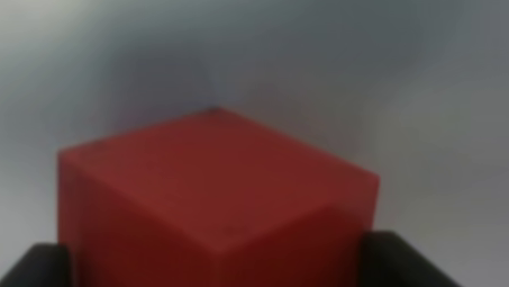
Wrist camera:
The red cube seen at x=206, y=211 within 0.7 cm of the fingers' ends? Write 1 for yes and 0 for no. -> 0
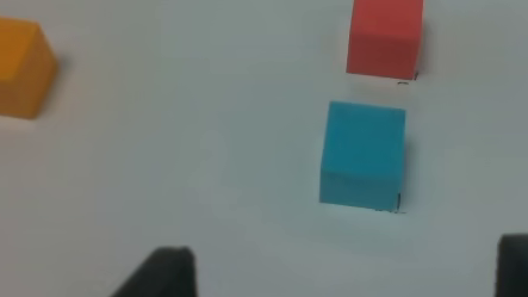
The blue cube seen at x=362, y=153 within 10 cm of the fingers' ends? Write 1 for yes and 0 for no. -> 0
